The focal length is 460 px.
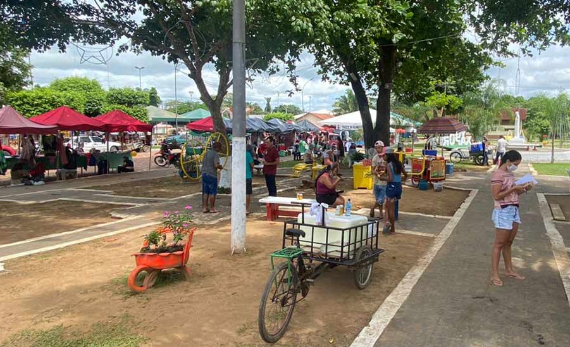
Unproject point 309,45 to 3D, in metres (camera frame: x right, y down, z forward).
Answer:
(0.57, -3.06, 11.04)

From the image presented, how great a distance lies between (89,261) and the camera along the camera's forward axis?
6.72 metres

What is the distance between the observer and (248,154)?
10567mm

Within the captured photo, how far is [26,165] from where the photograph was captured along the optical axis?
54.5ft

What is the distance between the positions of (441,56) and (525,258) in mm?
12129

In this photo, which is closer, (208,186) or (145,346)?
(145,346)

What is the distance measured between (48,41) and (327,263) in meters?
11.7

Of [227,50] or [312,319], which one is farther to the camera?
[227,50]

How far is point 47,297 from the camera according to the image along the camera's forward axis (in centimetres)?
533

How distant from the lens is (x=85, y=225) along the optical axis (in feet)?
31.1

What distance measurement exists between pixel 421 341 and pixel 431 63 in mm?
16112

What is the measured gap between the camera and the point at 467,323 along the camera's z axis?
4.55 metres

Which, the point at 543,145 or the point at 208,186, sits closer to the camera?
the point at 208,186

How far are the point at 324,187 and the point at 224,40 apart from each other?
6.00m

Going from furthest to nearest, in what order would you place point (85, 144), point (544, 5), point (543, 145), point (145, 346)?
point (543, 145) > point (85, 144) > point (544, 5) > point (145, 346)

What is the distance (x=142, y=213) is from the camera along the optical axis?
10540 mm

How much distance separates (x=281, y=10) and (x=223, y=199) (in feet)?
17.4

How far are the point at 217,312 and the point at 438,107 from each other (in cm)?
3511

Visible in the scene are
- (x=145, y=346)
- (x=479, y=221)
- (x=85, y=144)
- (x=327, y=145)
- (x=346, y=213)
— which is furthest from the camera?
(x=85, y=144)

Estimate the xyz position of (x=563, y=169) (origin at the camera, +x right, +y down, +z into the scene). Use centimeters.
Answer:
(1343, -20, 2226)

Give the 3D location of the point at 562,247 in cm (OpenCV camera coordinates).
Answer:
(458, 122, 761)

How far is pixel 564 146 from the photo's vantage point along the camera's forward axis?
4922cm

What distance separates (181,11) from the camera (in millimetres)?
11745
